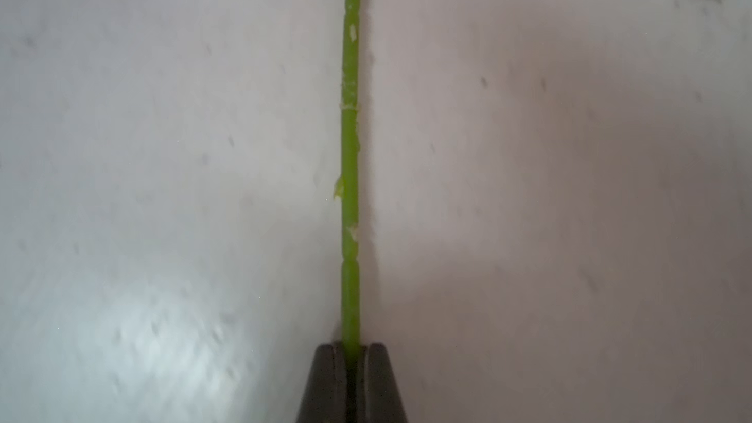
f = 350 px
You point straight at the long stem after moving 0.3 cm left and 0.7 cm up.
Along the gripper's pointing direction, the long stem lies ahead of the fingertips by 0.9 cm.
